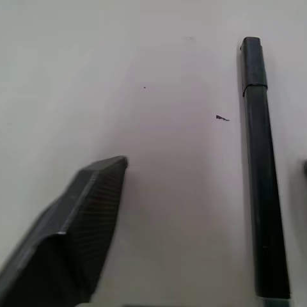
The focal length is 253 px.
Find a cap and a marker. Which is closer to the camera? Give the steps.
Cap: pixel (252, 61), depth ≈ 12.3 cm
Marker: pixel (261, 185), depth ≈ 9.5 cm
Compare the depths: 9.5 < 12.3
Closer: marker
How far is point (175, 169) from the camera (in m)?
0.109
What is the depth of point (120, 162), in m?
0.091
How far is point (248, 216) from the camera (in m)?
0.098
